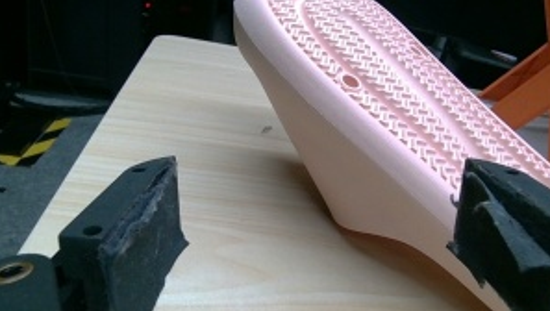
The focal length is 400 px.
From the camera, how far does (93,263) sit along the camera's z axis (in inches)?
2.60

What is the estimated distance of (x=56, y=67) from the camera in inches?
54.13

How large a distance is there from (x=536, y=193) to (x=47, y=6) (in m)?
1.499

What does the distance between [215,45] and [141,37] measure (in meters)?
1.063

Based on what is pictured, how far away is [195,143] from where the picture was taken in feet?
0.867

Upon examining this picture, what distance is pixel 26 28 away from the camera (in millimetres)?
1294

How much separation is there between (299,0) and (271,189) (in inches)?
4.10

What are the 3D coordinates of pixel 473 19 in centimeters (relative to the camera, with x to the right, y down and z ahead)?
(51.0, -35.0, 102.2)

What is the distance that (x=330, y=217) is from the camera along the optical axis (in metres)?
0.221

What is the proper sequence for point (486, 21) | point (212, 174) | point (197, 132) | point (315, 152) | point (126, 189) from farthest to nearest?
point (486, 21)
point (197, 132)
point (212, 174)
point (315, 152)
point (126, 189)

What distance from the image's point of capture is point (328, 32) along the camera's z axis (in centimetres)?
19.3

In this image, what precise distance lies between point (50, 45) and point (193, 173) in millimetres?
1350

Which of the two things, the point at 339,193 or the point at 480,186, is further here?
the point at 339,193

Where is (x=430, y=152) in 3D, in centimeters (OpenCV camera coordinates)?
(6.3, -0.1, 16.2)

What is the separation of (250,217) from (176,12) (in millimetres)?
1693

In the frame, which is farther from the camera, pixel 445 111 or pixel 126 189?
pixel 445 111

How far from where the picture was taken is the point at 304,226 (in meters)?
0.210

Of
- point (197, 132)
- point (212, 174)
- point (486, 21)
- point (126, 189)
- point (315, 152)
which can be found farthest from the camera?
point (486, 21)

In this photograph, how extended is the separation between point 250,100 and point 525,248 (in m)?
0.287

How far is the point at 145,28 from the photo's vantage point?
58.75 inches

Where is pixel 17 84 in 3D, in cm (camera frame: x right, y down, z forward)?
(-85.0, -23.5, 134.7)

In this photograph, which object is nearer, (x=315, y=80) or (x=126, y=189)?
(x=126, y=189)

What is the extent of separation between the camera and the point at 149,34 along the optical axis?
5.099 feet
